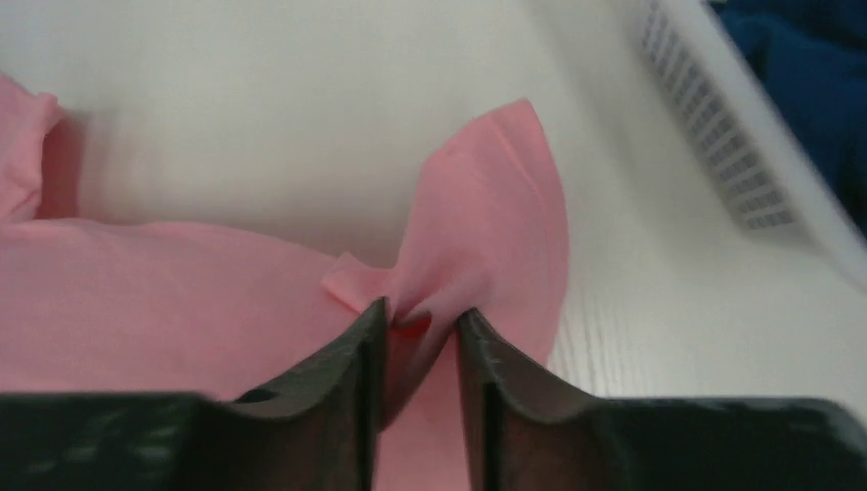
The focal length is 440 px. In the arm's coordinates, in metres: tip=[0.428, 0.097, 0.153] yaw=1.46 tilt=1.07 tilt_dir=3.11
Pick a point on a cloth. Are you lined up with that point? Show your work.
Cloth: at (157, 306)
Spot straight below the gripper: (422, 309)
Offset right in the image ≈ -0.178 m
Offset up in the image ≈ 0.007 m
Image right, in the arm's axes = (cos(yaw), sin(yaw)) = (cos(1.46), sin(1.46)) = (0.111, 0.994)
Image up, in the arm's axes = (-sin(yaw), cos(yaw)) = (-0.994, 0.111)
Move = offset right × image right + offset up × image up = -0.178 × (0.111, 0.994) + 0.007 × (-0.994, 0.111) = (-0.027, -0.176) m
Target = tip + move = (0.428, 0.097) + (-0.027, -0.176) = (0.401, -0.079) m
Length of the move = √((-0.027)² + (-0.176)²) = 0.178 m
Lined up (within 0.02 m)? 0.178 ≥ 0.02, so no
